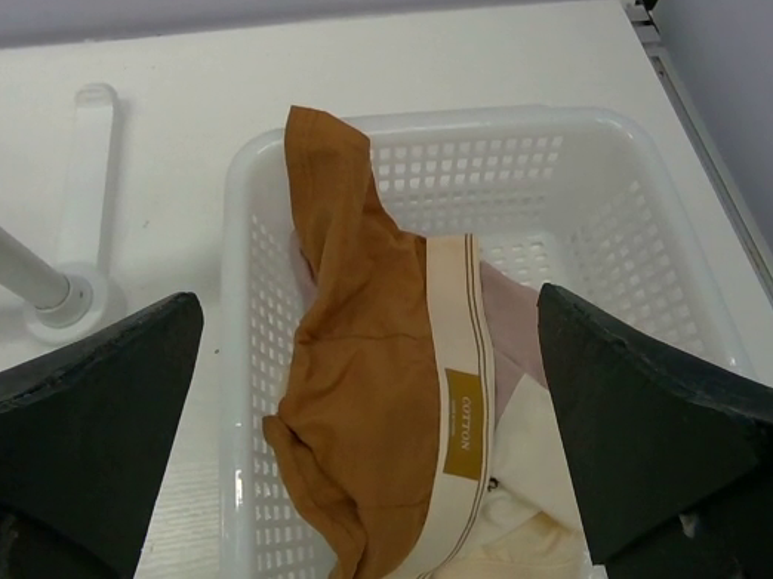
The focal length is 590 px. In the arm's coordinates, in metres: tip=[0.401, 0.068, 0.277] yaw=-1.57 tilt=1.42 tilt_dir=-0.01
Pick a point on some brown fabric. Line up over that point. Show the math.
Brown fabric: pixel (350, 434)
Where the gripper would land: (367, 438)
Error right in the image: about -0.009 m
Error up in the image: about 0.002 m
Image right, in the arm's axes = (cos(yaw), sin(yaw)) = (cos(-1.57), sin(-1.57)) = (0.001, -1.000)
Image up, in the arm's axes = (-sin(yaw), cos(yaw)) = (1.000, 0.001)
Move = error right * image right + error up * image up = -0.009 * (0.001, -1.000) + 0.002 * (1.000, 0.001) = (0.002, 0.009) m
New position = tip + move = (0.401, 0.068) + (0.002, 0.009) = (0.403, 0.077) m
Distance to move = sqrt(0.002^2 + 0.009^2) = 0.009 m
Already lined up (within 0.02 m)? 0.009 < 0.02, so yes
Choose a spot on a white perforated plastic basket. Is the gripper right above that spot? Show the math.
White perforated plastic basket: pixel (567, 197)
Where the gripper would land: (367, 438)
Error right in the image: about 0.139 m
Error up in the image: about 0.170 m
Image right, in the arm's axes = (cos(yaw), sin(yaw)) = (cos(-1.57), sin(-1.57)) = (0.001, -1.000)
Image up, in the arm's axes = (-sin(yaw), cos(yaw)) = (1.000, 0.001)
Move = error right * image right + error up * image up = 0.139 * (0.001, -1.000) + 0.170 * (1.000, 0.001) = (0.170, -0.139) m
New position = tip + move = (0.401, 0.068) + (0.170, -0.139) = (0.571, -0.071) m
Distance to move = sqrt(0.170^2 + (-0.139)^2) = 0.220 m
Lined up (within 0.02 m)? 0.220 >= 0.02, so no
